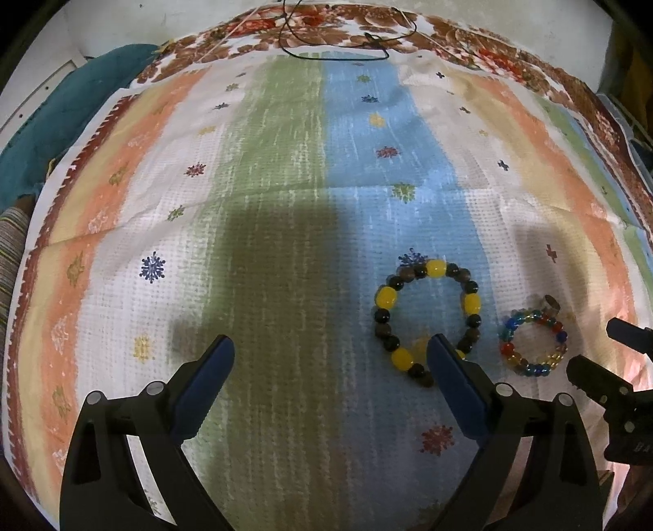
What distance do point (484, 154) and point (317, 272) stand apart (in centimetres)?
22.3

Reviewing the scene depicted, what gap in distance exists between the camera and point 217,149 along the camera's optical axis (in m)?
0.213

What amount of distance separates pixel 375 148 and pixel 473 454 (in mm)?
255

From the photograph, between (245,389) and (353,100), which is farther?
(353,100)

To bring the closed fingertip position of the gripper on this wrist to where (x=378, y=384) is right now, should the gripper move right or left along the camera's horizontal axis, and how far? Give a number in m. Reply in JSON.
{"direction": "right", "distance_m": 0.027}

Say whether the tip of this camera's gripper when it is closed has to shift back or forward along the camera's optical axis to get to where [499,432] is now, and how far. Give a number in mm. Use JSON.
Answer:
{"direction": "back", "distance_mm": 84}

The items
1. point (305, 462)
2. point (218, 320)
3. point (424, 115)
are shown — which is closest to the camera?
point (305, 462)

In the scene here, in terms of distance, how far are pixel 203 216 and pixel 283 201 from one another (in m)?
0.066

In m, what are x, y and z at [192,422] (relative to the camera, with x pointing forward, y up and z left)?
(0.063, -0.051, 0.046)

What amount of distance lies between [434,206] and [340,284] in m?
0.098

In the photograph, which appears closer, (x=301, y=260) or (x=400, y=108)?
(x=301, y=260)

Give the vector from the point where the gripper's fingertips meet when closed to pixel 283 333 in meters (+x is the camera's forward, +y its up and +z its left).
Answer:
(0.011, -0.003, 0.027)

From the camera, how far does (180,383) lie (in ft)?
0.222

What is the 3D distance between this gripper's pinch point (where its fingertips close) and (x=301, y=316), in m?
0.024

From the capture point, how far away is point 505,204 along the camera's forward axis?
0.181 meters

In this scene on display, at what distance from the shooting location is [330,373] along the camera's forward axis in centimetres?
13.2

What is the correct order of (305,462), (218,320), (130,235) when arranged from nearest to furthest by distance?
(305,462) < (218,320) < (130,235)

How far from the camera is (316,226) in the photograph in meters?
0.172

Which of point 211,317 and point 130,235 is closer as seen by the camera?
point 211,317

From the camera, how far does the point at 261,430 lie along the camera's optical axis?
4.52 inches

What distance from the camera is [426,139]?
0.715 feet

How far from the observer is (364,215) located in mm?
175

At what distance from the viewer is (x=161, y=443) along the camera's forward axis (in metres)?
0.042

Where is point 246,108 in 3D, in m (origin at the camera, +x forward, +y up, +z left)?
(0.244, 0.194, 0.101)

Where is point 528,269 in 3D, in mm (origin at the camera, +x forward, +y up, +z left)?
(155, 0, -158)

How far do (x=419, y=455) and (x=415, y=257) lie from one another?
12.7 cm

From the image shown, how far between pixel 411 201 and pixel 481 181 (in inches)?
3.33
